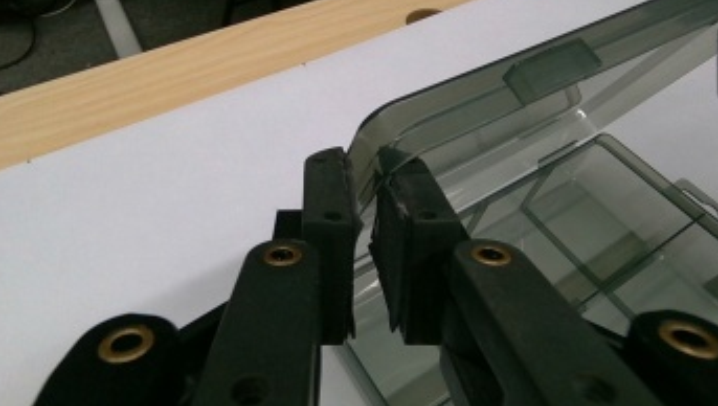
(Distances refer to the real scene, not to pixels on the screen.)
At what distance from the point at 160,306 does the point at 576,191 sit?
0.256 metres

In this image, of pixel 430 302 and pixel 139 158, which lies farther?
pixel 139 158

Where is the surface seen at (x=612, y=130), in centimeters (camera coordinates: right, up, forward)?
(17.9, 5.1, 33.0)

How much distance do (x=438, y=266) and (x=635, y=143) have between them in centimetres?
30.4

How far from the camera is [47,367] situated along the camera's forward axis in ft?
0.679

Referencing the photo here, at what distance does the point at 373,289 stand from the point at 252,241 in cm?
7.3

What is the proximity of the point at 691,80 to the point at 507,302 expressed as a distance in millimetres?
407

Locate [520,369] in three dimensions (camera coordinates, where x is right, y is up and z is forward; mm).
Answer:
(19, -20, 55)

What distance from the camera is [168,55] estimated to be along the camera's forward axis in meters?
0.370

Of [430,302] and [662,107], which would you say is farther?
[662,107]

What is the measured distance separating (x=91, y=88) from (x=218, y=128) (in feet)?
0.419

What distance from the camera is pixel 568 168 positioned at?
0.938 ft

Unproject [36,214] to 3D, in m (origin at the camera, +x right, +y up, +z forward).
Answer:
(-0.187, -0.007, 0.252)

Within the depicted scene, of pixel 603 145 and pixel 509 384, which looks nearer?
pixel 509 384

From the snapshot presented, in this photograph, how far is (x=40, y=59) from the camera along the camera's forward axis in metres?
1.230

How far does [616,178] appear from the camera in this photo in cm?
27.5

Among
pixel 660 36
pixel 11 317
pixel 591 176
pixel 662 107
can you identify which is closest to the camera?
pixel 660 36

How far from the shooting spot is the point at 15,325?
0.216m

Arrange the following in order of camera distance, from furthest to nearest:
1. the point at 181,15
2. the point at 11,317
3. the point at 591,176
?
the point at 181,15, the point at 591,176, the point at 11,317

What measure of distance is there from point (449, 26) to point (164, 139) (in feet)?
0.817

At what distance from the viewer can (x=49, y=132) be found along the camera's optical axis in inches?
12.32

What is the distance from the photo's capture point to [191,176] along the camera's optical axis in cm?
27.7

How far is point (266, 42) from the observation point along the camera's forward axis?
15.35 inches
